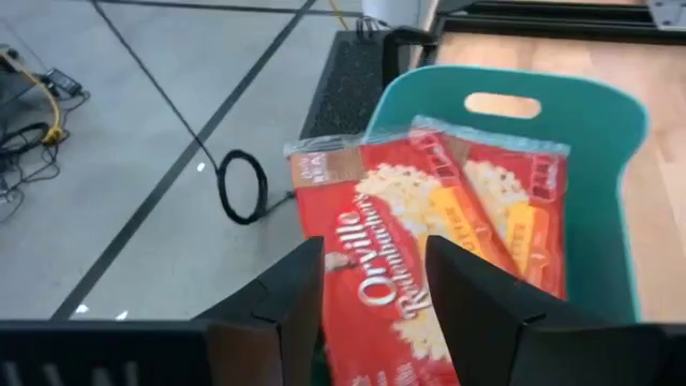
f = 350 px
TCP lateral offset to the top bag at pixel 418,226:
right: 0.03 m
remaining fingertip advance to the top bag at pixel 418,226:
0.08 m
